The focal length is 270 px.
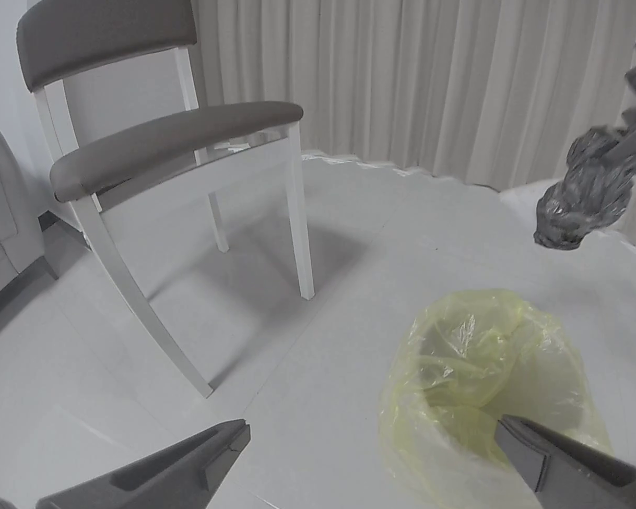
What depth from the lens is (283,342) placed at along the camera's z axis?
0.579 m

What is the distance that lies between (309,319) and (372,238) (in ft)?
1.272

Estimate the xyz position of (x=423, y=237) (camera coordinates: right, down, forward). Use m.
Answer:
(0.359, -0.065, 0.884)

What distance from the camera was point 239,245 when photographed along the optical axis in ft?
2.970

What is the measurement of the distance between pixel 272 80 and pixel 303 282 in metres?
1.455

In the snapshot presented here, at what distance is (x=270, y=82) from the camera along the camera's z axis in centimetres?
153.7

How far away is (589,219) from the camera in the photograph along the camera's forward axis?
21.1cm

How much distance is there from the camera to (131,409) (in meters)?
0.458

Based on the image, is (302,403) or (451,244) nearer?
(302,403)

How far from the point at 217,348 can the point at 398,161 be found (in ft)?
4.229

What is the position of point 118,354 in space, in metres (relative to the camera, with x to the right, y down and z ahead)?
(-0.509, 0.229, 0.573)

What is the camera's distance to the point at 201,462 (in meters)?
0.064

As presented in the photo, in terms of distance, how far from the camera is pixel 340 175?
1388mm

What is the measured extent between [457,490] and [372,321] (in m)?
0.450

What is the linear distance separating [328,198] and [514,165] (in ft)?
2.937

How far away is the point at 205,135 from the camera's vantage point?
1.032ft

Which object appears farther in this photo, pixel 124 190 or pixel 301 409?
pixel 301 409

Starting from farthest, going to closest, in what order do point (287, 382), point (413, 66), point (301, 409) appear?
1. point (413, 66)
2. point (287, 382)
3. point (301, 409)

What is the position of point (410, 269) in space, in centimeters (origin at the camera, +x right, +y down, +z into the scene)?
(26.7, 4.1, 75.0)

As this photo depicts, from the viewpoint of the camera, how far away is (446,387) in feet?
0.735

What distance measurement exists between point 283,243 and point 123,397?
24.58 inches

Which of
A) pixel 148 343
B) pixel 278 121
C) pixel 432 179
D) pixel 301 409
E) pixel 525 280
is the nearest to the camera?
pixel 278 121

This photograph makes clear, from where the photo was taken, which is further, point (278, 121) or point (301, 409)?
point (301, 409)
